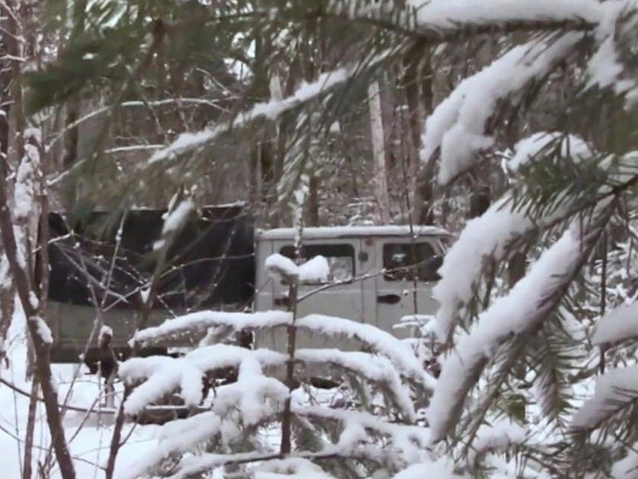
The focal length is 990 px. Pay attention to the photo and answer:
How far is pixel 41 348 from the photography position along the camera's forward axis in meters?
2.95

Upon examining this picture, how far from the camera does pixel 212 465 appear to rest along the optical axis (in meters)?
2.54

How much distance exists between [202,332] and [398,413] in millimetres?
768

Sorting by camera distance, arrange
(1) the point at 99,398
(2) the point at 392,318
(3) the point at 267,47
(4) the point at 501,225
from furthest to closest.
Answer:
(2) the point at 392,318 > (1) the point at 99,398 > (4) the point at 501,225 > (3) the point at 267,47

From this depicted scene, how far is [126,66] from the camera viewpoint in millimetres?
1018

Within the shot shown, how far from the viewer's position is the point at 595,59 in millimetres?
1030

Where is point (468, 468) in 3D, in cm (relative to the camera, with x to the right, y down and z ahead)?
(24, 37, 162)

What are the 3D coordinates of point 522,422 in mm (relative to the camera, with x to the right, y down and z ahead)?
(312, 281, 1548)

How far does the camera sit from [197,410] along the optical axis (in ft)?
11.7

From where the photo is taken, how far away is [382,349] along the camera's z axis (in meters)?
3.07

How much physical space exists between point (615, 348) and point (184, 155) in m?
0.61

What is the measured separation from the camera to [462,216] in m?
1.83

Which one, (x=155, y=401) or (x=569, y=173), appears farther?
(x=155, y=401)

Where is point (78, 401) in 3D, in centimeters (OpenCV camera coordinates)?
(-215, 145, 872)

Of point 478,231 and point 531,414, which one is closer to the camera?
point 478,231

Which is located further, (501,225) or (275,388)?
(275,388)

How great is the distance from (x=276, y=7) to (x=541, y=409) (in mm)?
793

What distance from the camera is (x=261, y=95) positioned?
1133mm

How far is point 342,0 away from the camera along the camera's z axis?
1.03 metres

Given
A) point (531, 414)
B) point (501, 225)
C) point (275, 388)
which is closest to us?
point (501, 225)

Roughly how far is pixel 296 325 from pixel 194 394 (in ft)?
1.26

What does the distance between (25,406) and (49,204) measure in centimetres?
414

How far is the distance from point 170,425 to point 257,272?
21.1ft
